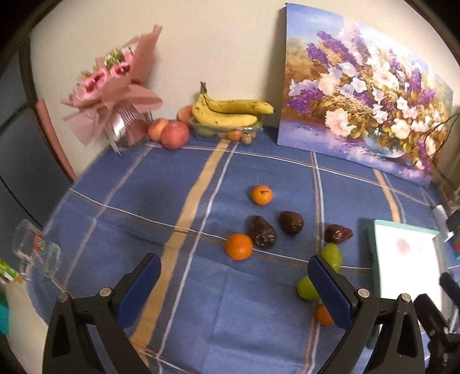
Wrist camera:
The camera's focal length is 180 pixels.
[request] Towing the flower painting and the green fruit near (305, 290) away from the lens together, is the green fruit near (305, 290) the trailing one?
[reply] yes
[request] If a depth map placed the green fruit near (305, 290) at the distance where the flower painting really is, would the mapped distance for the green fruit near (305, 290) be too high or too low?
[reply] too high
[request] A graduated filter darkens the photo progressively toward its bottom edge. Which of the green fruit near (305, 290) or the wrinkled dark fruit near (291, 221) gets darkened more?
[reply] the green fruit
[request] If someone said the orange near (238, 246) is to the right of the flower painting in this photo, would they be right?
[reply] no
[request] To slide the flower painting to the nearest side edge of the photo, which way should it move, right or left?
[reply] right
